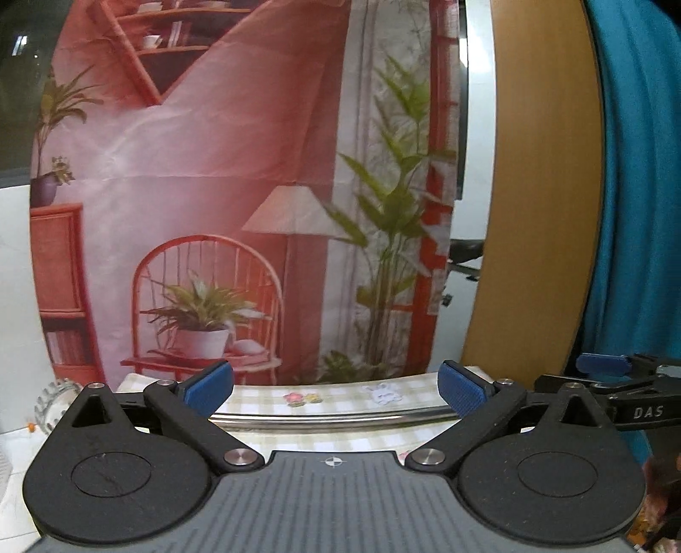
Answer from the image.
Seen from the camera, which is farther off, the spot at pixel (x=589, y=332) or the spot at pixel (x=219, y=498)?
A) the spot at pixel (x=589, y=332)
B) the spot at pixel (x=219, y=498)
A
the depth at the spot at pixel (x=91, y=171)?
A) 105.4 cm
B) 57.9 cm
B
Estimate the distance from the camera to the spot at pixel (x=270, y=319).
A) 41.9 cm
B) 84.2 cm
B
Say the depth of the spot at pixel (x=240, y=84).
A) 64.0 cm
B) 42.1 cm
A
Which is nearer in depth, the spot at pixel (x=155, y=121) or the spot at pixel (x=417, y=304)?
A) the spot at pixel (x=417, y=304)
B) the spot at pixel (x=155, y=121)
B
So how far is the spot at pixel (x=589, y=332) from the spot at pixel (x=155, y=121)?
A) 251.8 cm
B) 523.1 cm
C) 121.2 cm
D) 1086.7 cm
C
What is the true 3D distance from the spot at pixel (x=417, y=304) to the spot at pixel (x=219, y=498)?
A) 95.3 cm
B) 260.9 cm
C) 157.7 cm
A
